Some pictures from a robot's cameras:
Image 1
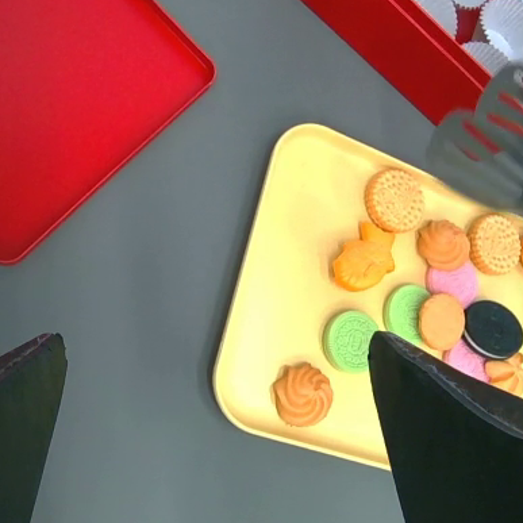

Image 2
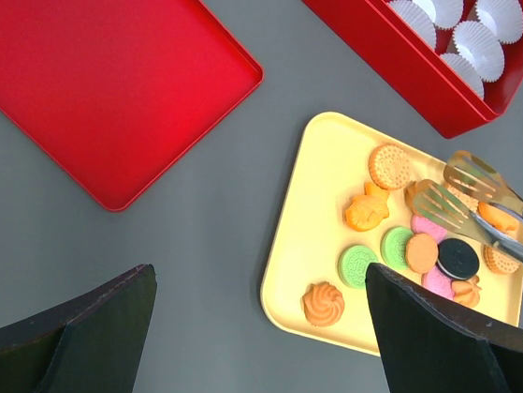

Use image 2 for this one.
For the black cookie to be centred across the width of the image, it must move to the left.
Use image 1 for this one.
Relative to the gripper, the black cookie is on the right.
